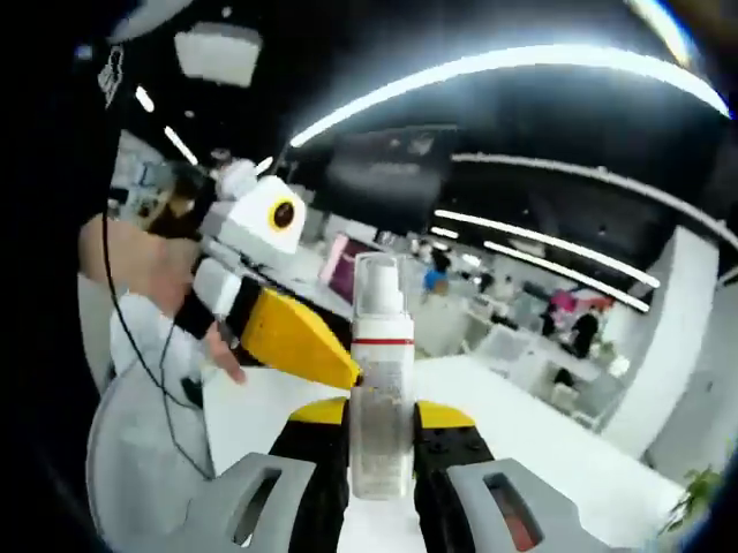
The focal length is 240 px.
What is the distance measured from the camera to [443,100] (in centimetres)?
204.4

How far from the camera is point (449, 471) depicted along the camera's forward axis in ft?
0.181

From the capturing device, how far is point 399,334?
10.2cm

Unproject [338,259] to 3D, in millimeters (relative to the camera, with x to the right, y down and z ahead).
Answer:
(-169, -109, 911)

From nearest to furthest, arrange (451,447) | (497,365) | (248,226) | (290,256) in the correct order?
(451,447), (248,226), (290,256), (497,365)

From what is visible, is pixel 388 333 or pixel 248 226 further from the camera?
pixel 248 226

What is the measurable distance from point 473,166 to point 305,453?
13.169ft

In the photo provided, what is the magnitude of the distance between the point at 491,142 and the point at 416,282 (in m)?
2.141

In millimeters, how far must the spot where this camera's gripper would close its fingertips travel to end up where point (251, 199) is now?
153

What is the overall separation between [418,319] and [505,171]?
2.522 meters

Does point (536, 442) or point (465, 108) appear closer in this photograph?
point (536, 442)

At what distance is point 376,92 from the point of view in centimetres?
176.0

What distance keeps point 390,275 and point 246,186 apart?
128mm

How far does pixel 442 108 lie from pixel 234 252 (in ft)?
9.804

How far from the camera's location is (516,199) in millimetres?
3517

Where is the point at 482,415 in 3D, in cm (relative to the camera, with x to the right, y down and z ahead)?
(32.6, 41.6, 67.8)

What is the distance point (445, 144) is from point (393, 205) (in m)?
0.226

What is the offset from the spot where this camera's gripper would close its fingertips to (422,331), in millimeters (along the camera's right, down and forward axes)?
(478, 472, 2848)

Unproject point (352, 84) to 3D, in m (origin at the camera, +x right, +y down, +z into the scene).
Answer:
(-0.335, -2.218, 1.953)

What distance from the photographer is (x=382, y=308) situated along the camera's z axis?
104 mm

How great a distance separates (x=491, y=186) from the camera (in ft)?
11.545

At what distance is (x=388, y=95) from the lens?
1.749 m

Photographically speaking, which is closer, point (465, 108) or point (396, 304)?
point (396, 304)

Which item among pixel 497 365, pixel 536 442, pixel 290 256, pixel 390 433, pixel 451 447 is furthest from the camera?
pixel 497 365

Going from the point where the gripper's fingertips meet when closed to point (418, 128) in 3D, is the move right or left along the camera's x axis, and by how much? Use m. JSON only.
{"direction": "right", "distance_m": 0.094}

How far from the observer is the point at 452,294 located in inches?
130.57

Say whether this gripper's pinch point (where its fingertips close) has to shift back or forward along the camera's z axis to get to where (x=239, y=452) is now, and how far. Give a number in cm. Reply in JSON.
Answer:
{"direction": "forward", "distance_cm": 16.8}
